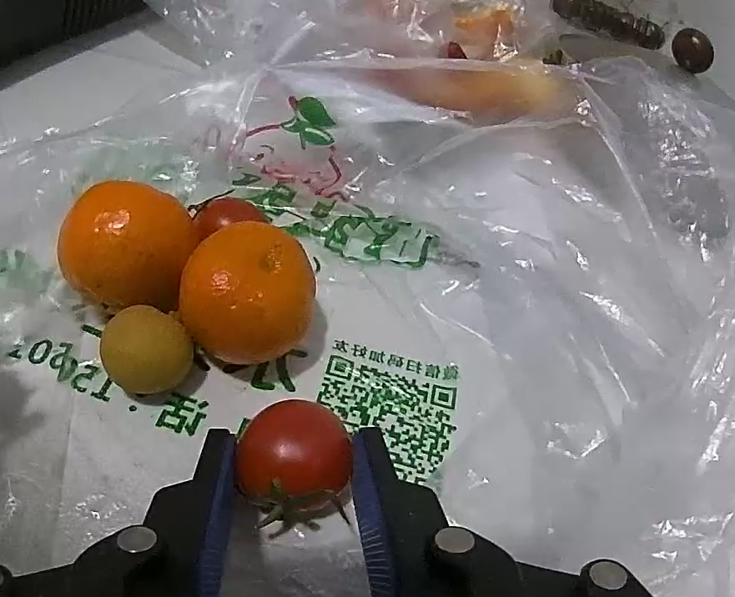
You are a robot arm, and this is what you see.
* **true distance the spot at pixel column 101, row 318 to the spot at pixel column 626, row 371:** 16.7 centimetres
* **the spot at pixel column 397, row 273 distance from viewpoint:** 19.4 centimetres
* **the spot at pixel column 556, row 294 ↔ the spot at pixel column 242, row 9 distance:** 24.0 centimetres
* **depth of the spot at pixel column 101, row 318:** 15.2 centimetres
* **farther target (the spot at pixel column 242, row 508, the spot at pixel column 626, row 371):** the spot at pixel column 626, row 371
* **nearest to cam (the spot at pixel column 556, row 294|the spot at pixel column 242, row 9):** the spot at pixel column 556, row 294
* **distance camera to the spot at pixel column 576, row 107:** 14.9 centimetres
